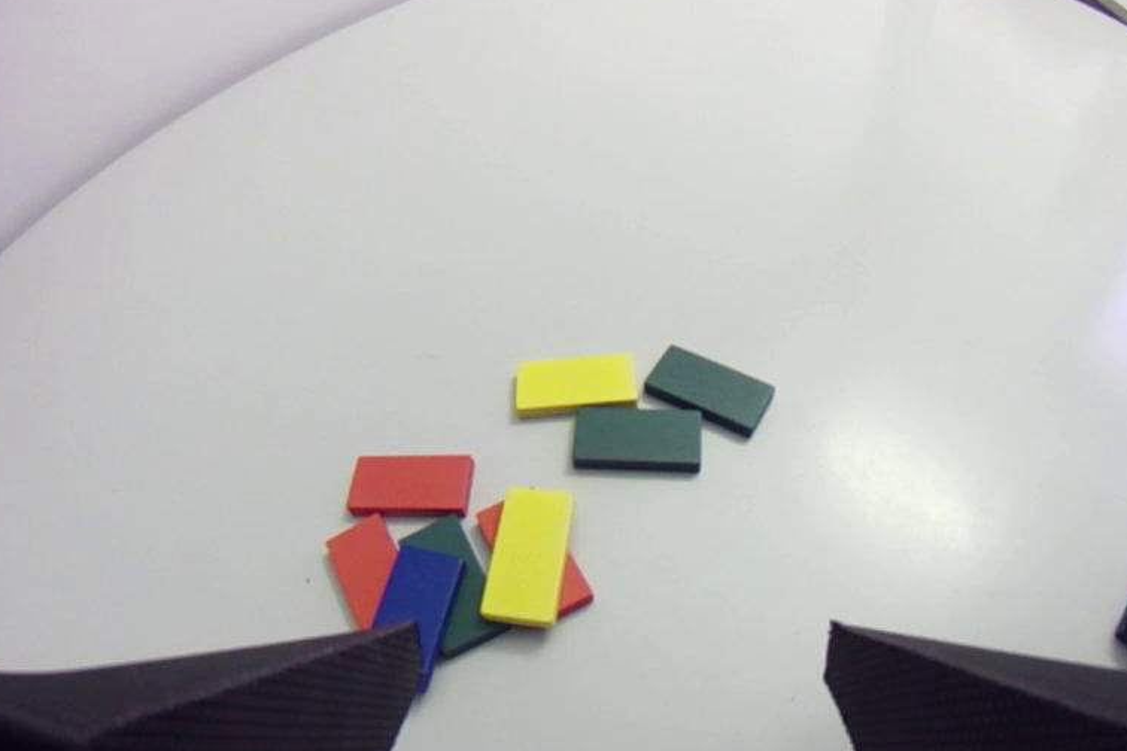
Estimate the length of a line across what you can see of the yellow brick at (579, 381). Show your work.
Physical span: about 4.1 cm
Edges: (517, 390), (633, 375)
Span in pixels = sqrt((633 - 517)^2 + (390 - 375)^2) = 117 px
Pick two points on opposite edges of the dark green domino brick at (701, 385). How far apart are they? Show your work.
Physical span: about 4.1 cm
Edges: (656, 365), (763, 413)
Span in pixels = sqrt((763 - 656)^2 + (413 - 365)^2) = 117 px
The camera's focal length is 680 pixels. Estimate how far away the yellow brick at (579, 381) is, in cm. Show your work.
Depth = focal length * physical span / span in pixels = 680 * 4.1 / 117 = 23.8 cm
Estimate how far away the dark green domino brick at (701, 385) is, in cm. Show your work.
Depth = focal length * physical span / span in pixels = 680 * 4.1 / 117 = 23.8 cm
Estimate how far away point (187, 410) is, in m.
0.247
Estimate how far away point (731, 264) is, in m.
0.275
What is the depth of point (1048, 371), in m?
0.241
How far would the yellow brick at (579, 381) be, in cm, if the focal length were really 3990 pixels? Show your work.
Depth = focal length * physical span / span in pixels = 3990 * 4.1 / 117 = 139.8 cm
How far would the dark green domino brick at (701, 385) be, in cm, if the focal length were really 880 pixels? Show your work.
Depth = focal length * physical span / span in pixels = 880 * 4.1 / 117 = 30.8 cm
